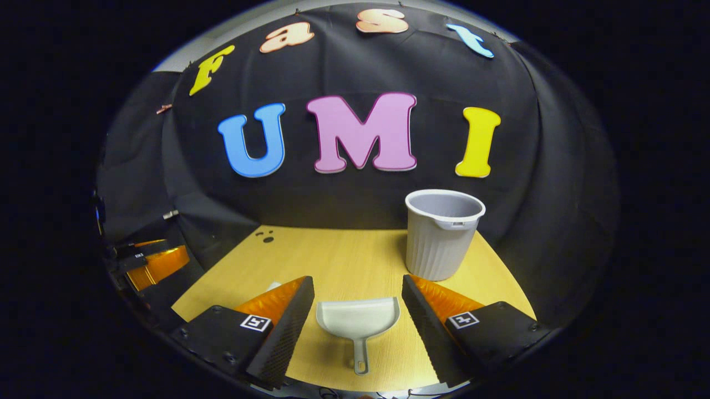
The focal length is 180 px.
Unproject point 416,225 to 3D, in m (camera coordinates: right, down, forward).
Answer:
(0.162, 0.067, 0.455)

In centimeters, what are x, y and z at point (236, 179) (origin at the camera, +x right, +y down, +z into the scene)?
(-58.9, -13.5, 72.6)

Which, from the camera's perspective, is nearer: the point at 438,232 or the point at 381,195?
the point at 438,232

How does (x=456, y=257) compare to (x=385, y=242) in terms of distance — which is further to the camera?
(x=385, y=242)

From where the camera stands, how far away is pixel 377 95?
0.501 m

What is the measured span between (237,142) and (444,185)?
912 mm

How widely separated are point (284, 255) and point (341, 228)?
30.0cm

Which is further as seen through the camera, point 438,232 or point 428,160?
point 428,160

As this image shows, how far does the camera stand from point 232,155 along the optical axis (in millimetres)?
649

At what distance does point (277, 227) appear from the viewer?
91.8cm

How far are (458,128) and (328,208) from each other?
0.648 meters

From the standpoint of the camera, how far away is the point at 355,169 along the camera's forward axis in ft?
2.142

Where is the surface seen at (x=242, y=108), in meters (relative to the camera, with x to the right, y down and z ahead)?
(-0.491, -0.468, 0.544)

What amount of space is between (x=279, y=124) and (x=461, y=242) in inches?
30.02

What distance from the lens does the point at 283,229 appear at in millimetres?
894

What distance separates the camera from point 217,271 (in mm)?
535

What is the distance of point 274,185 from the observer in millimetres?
723

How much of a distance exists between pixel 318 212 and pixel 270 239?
1.010ft

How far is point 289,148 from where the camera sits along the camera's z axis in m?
0.634

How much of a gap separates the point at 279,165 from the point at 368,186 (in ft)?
1.233

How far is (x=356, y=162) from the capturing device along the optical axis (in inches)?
25.11
